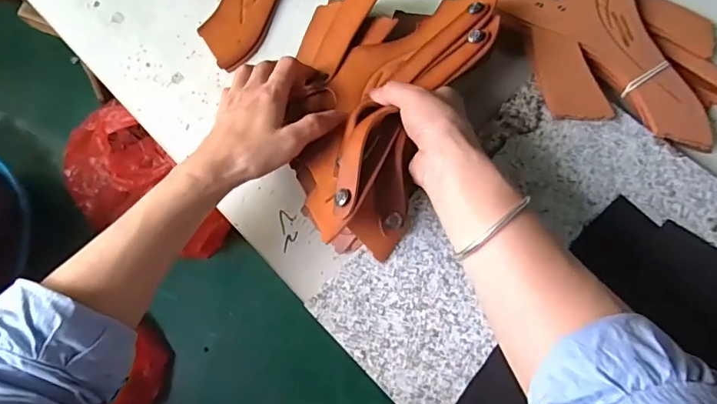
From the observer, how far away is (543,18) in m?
0.41

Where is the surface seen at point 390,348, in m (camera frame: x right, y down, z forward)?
(0.023, 0.104, 0.345)

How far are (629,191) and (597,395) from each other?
19.9 cm

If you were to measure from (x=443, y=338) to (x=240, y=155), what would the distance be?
194 millimetres

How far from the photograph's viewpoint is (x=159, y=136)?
1.382 feet

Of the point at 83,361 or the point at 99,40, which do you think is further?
the point at 99,40

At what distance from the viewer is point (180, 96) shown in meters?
0.43

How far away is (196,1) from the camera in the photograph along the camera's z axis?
45.5 cm

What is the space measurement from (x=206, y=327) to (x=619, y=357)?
1.01 metres

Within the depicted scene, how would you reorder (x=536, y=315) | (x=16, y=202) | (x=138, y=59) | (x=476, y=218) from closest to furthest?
(x=536, y=315) < (x=476, y=218) < (x=138, y=59) < (x=16, y=202)

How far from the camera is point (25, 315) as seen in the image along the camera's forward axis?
0.903ft

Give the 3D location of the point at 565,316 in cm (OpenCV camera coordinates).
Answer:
(10.9, 6.0, 25.6)

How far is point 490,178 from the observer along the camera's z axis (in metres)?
0.30

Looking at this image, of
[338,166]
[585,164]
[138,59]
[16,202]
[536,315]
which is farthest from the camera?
[16,202]

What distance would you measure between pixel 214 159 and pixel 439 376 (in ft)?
0.71

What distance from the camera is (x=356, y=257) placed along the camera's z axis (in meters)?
0.36

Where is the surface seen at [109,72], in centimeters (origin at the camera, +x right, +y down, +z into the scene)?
(-23.5, -12.2, 43.2)

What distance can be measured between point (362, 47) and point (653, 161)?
0.25 meters

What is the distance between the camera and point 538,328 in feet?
0.86

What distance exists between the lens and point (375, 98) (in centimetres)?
36.4

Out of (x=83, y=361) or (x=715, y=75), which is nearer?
(x=83, y=361)

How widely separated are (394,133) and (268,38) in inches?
7.29

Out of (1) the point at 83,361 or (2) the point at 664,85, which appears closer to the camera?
(1) the point at 83,361
